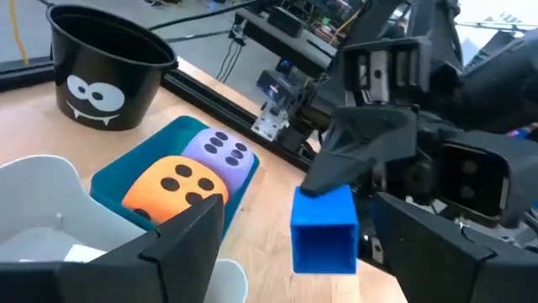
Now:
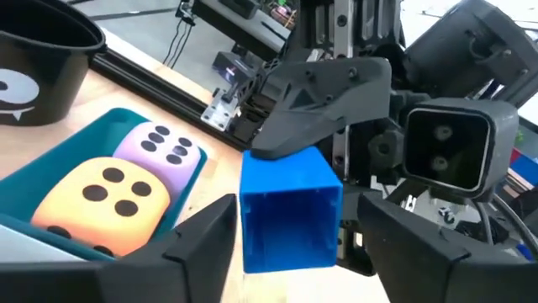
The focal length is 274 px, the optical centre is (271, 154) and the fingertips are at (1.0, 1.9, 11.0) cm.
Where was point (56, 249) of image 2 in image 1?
[139, 228]
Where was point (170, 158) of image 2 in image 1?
[228, 160]
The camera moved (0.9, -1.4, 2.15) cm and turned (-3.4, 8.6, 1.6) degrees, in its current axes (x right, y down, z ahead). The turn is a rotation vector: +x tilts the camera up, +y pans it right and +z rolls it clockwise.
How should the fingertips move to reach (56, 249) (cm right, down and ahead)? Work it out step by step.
Same point in image 1: (139, 228)
Lens distortion: small
Without the rotation = (139, 228) rotated by (3.4, -8.6, -1.6) degrees = (89, 221)
Disparity in x = 89 - 56 = 33 px
Pixels from centre = 89 - 271 = -182 px
Depth = (focal length · move right - pixels from centre · move ahead) / disparity = (274 · 0.9 - (-182) · 2.15) / 33 = (246.6 - (-391.3)) / 33 = 637.9 / 33 = 19.3 cm
Right of the camera ≈ -15.4 cm
Down from the camera ≈ 6.8 cm
From the fingertips = (right, down, depth) - fingertips = (-15.4, 6.8, 19.3) - (1.0, 1.9, 11.0) = (-16.4, 4.9, 8.3) cm
Between the fingers? no
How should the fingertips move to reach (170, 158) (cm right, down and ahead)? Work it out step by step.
Same point in image 1: (228, 160)
Lens distortion: small, but there's too little parallax to triangulate reliably
Depth ≈ 28.6 cm
Right of the camera = (x - centre x) · depth / focal length = (170 - 271) · 28.6 / 274 = -10.5 cm
Down from the camera = (y - centre y) · depth / focal length = (158 - 154) · 28.6 / 274 = 0.4 cm
From the fingertips = (right, down, depth) - fingertips = (-10.5, 0.4, 28.6) - (1.0, 1.9, 11.0) = (-11.5, -1.5, 17.6) cm
Between the fingers? no
